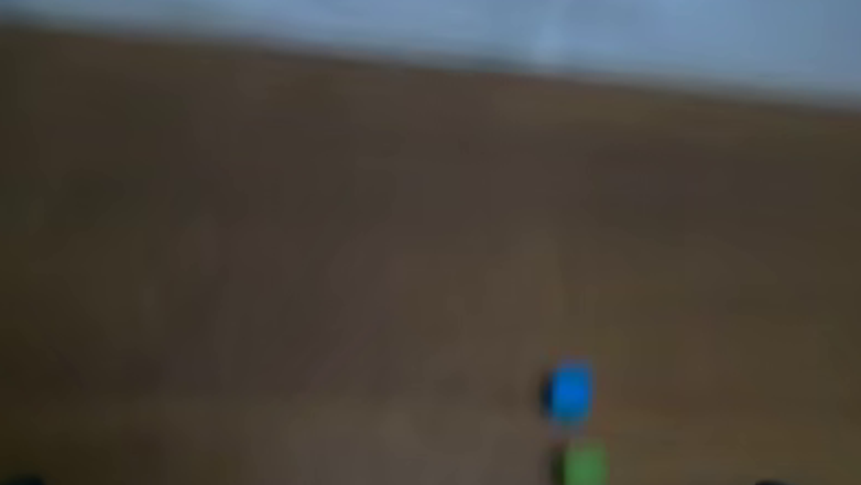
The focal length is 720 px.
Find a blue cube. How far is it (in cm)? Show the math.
Location: (571, 380)
Edges: (570, 362), (570, 424)
Apparent size = 424 - 362 = 62 px
Physical size: about 4.7 cm
Distance = focal length * physical size / apparent size = 720 * 4.7 / 62 = 54.6 cm
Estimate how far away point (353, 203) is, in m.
0.62
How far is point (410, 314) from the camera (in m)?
0.57
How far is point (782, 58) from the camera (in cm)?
76.8
